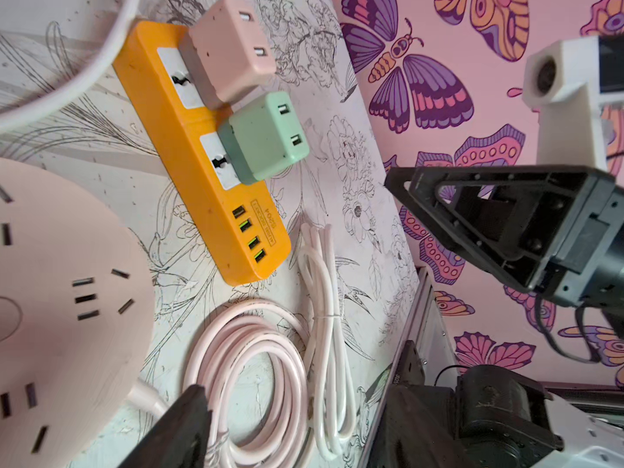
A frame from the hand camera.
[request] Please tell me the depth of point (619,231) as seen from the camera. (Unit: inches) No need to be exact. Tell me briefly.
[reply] It's roughly 6 inches from the lens.
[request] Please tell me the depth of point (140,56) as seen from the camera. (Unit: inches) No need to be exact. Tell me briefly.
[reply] It's roughly 6 inches from the lens.
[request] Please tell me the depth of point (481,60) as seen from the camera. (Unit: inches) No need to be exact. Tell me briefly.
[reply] It's roughly 18 inches from the lens.
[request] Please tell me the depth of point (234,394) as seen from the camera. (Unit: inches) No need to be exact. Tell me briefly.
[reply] It's roughly 8 inches from the lens.
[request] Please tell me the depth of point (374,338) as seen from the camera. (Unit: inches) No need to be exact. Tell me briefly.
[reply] It's roughly 15 inches from the lens.
